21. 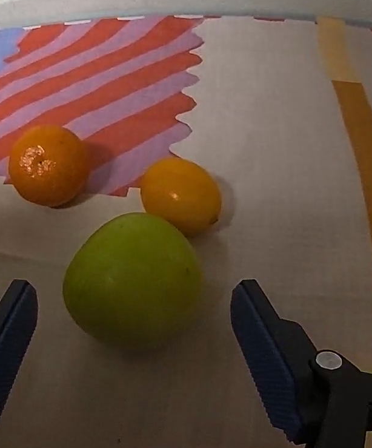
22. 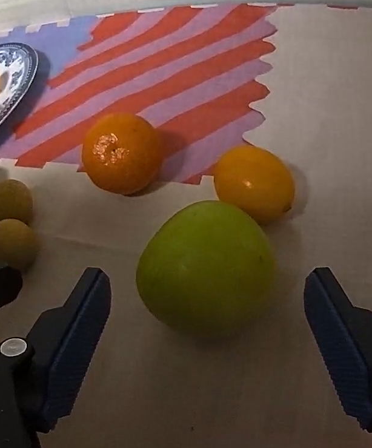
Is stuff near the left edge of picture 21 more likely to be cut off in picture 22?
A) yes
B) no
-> B
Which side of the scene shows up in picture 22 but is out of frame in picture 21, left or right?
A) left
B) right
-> A
